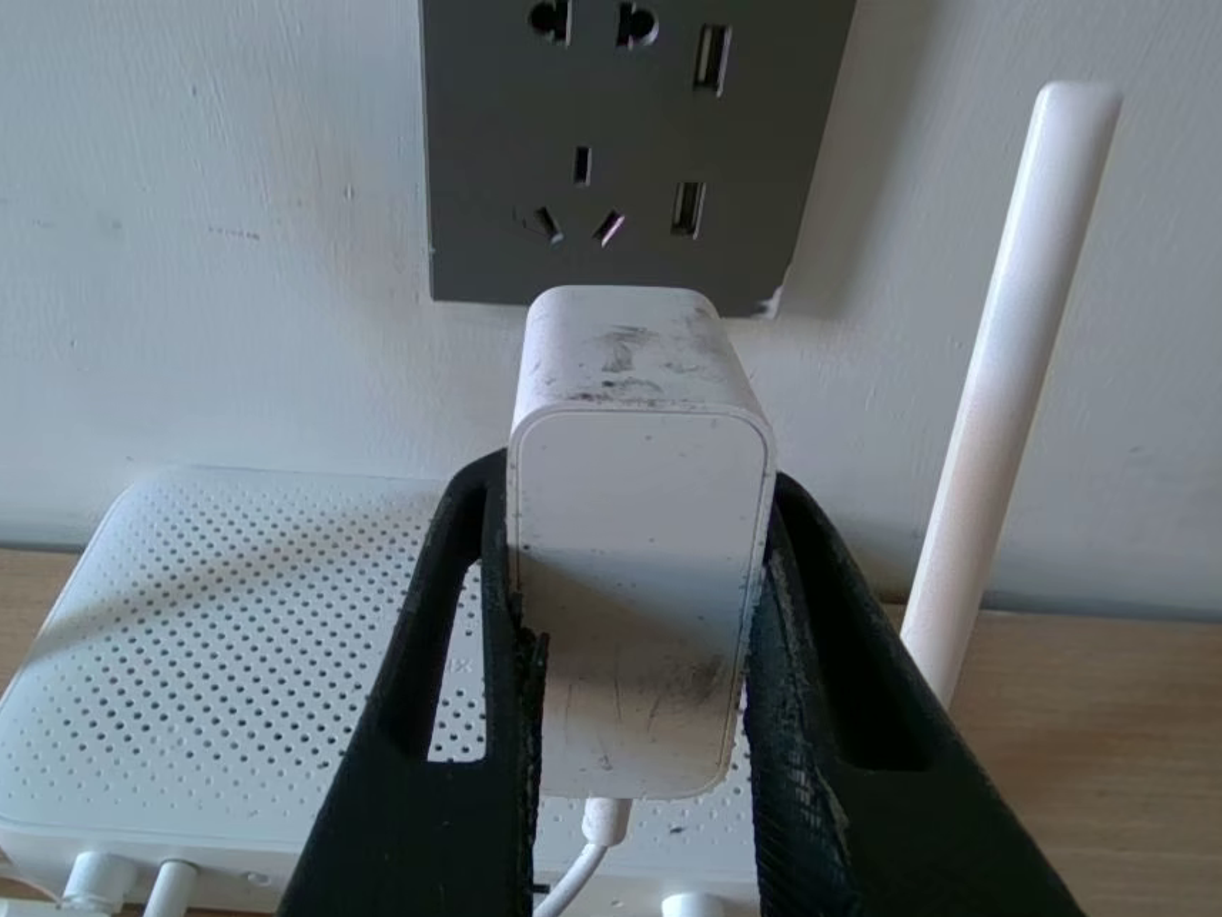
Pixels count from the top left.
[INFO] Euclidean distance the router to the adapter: 17.3 cm
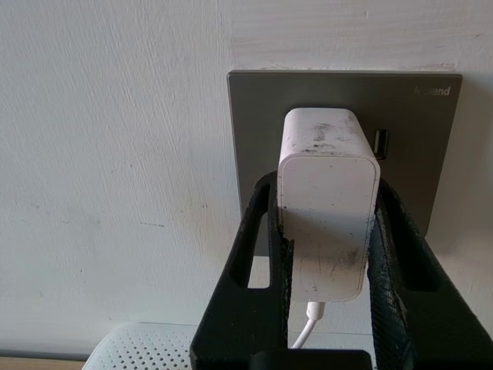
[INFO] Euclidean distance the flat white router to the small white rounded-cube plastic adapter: 16.6 cm
